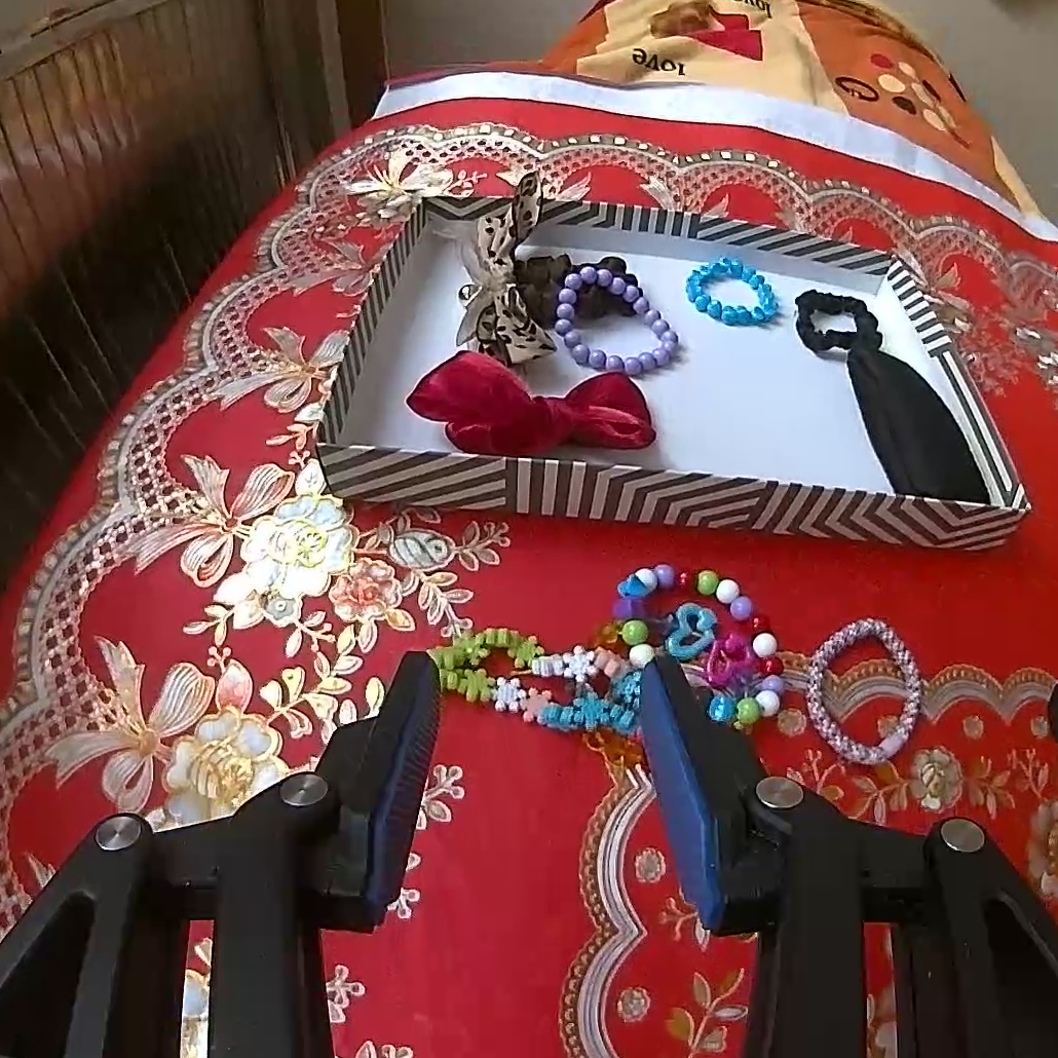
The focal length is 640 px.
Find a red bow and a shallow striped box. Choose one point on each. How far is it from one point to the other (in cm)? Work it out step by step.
Red bow: at (587, 419), depth: about 26.9 cm
Shallow striped box: at (587, 489), depth: about 24.6 cm
Offset in the image plane: about 3.1 cm
Depth offset = 26.9 - 24.6 = 2.3 cm
Distance = sqrt(offset in the image plane^2 + depth offset^2) = sqrt(3.1^2 + 2.3^2) = 3.9 cm
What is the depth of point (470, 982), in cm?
16.5
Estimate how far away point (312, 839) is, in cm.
7.1
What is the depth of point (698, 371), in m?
0.32
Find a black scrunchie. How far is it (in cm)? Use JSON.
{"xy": [923, 452], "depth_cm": 26.1}
